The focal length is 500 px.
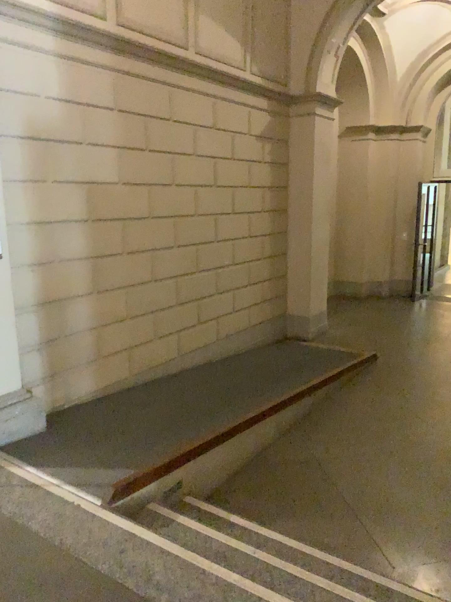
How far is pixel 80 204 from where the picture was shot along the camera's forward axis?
3754 mm

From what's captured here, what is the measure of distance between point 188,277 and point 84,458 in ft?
7.48

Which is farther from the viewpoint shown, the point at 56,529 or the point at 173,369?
the point at 173,369

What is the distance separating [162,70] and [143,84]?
0.28 meters

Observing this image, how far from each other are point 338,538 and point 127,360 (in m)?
2.29

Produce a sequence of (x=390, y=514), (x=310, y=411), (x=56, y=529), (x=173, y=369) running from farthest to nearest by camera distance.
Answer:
(x=173, y=369), (x=310, y=411), (x=390, y=514), (x=56, y=529)

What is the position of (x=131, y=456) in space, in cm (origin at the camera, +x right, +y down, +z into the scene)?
(-57, 95, 304)

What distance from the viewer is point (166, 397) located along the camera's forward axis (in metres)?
4.20

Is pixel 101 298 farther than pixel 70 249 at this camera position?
Yes

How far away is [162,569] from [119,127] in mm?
3220

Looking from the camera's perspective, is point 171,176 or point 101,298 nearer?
point 101,298

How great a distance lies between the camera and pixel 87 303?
391cm

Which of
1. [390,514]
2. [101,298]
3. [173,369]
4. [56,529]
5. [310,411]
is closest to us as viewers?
[56,529]

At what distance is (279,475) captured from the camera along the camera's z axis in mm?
3520

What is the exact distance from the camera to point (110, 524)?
7.75 feet

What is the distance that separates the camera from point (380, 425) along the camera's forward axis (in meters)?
4.24

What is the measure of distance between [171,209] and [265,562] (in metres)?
3.16

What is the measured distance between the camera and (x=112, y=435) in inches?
132

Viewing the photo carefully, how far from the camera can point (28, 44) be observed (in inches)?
129

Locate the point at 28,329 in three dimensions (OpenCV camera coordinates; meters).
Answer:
(-1.34, 0.20, 3.40)

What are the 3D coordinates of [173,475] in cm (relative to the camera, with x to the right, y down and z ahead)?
(-31, 103, 293)

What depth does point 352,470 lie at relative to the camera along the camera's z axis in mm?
3559

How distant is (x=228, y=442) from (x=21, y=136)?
96.6 inches
